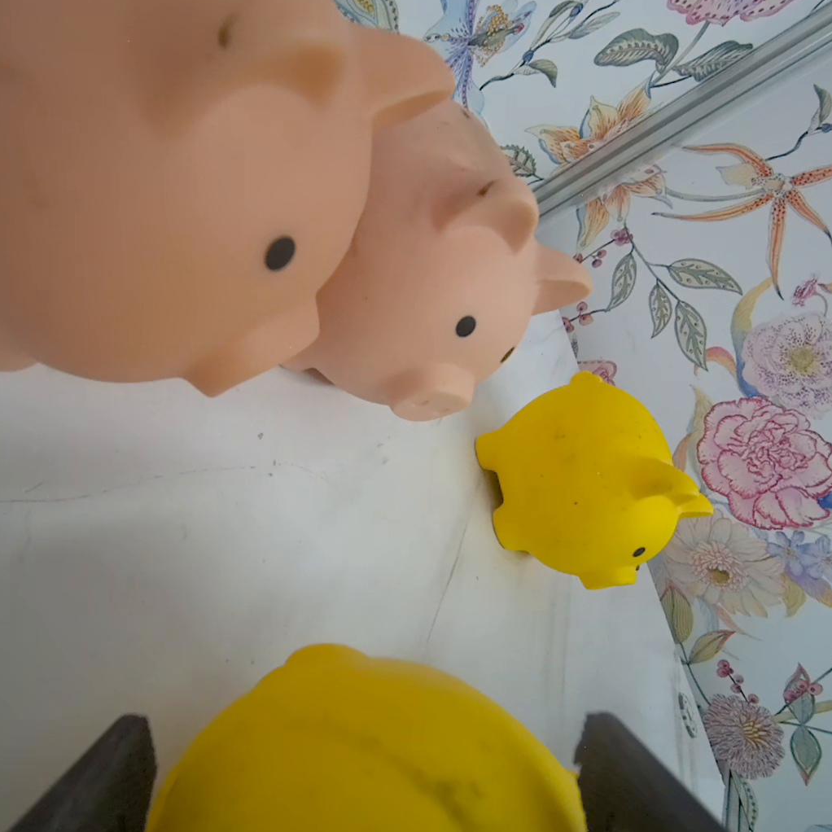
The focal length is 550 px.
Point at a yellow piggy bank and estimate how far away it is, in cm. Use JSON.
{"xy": [599, 498], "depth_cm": 29.6}
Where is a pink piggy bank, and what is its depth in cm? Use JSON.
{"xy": [100, 135], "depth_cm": 8.1}
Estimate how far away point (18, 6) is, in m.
0.07
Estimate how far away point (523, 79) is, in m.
0.62
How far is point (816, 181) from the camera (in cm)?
63.9
